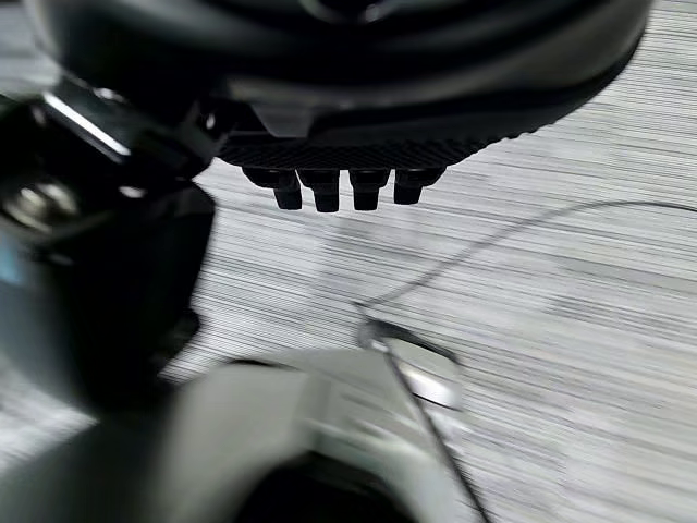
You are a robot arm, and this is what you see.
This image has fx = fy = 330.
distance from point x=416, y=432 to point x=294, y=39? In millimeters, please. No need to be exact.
106 millimetres
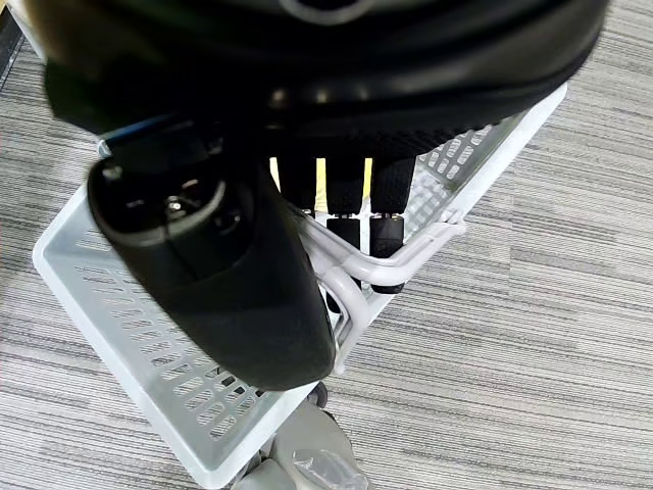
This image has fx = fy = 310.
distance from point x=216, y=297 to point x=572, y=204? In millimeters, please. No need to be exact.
831 millimetres
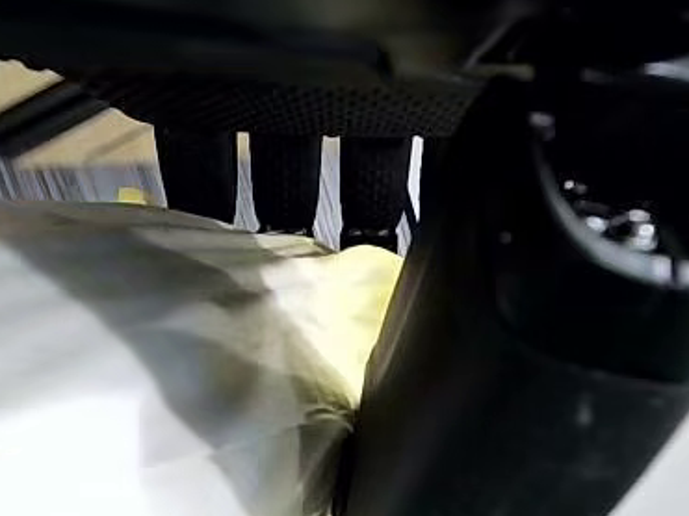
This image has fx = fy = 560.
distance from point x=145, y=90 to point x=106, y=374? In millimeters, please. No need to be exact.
39 millimetres
